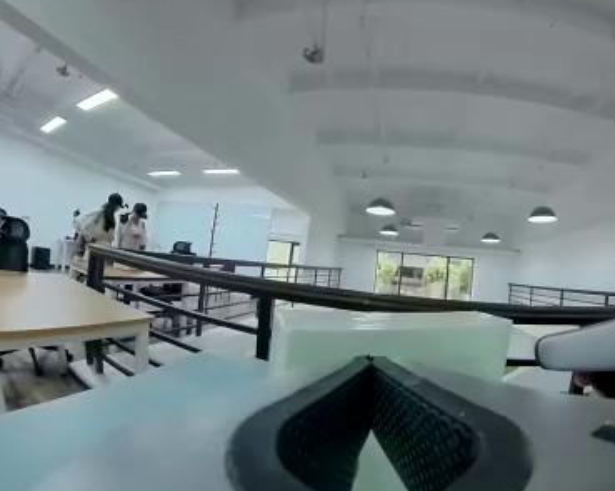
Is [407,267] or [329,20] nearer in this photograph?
[329,20]

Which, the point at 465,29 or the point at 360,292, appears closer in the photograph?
the point at 360,292

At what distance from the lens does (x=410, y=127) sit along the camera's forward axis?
3.95 metres

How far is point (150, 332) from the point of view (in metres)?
1.38

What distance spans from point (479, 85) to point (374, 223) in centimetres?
487.9

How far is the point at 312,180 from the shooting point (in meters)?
5.39

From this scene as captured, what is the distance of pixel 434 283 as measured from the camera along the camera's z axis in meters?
6.23

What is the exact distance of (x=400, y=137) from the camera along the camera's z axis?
4.26 meters

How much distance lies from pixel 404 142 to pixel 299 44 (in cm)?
258.2

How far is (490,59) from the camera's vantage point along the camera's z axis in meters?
2.14

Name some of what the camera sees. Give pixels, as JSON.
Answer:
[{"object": "block", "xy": [390, 337]}]

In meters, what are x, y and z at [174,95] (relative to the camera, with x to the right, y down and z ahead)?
(-1.276, -1.332, 2.054)

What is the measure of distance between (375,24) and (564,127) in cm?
352.3

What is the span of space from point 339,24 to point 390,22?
599 millimetres

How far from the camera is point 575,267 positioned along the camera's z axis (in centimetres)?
353.3

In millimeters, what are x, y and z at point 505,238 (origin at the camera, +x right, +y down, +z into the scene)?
(5644, -164, 5759)

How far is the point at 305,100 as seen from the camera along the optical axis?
12.716 ft

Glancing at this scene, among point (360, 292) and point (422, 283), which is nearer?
point (360, 292)
